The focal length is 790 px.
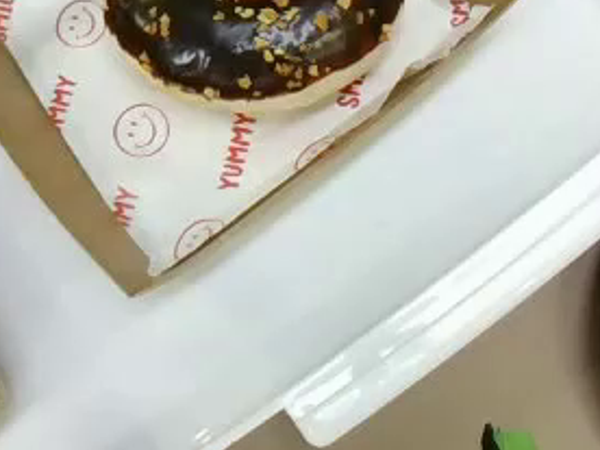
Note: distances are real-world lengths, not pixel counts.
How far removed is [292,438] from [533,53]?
0.140 m

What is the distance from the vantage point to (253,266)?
0.238 m

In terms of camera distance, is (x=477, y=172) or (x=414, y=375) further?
(x=477, y=172)

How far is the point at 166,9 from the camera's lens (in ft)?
0.694

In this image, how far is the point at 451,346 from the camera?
0.700 feet

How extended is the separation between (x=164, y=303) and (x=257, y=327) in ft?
0.098

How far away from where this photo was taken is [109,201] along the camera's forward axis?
0.790ft

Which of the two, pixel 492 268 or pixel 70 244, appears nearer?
pixel 492 268

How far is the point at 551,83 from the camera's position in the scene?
23.6cm

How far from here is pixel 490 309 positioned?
0.214 metres

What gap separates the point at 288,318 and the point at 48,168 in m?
0.086

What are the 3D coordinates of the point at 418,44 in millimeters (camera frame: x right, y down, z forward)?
(36, -53, 229)

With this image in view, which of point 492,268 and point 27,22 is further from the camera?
point 27,22

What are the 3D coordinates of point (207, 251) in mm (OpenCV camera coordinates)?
(-27, 8, 230)

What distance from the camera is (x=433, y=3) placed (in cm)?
23.4

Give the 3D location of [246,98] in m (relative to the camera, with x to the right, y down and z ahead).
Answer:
(-0.014, -0.035, 0.214)

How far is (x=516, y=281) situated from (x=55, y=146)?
0.146 metres

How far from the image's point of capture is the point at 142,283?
0.724 ft

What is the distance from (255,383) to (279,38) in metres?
0.100

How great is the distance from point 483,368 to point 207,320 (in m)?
0.085

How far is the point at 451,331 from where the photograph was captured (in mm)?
215
